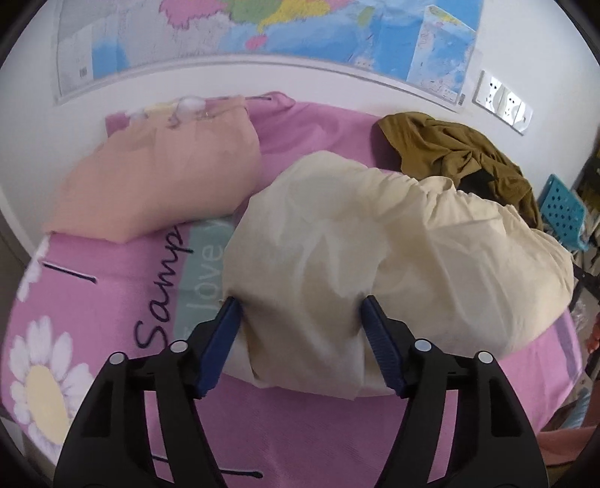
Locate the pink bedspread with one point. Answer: (x=113, y=300)
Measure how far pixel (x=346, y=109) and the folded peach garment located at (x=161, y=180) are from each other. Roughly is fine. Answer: 33 centimetres
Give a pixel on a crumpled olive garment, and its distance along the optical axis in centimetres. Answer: (x=458, y=158), 31 centimetres
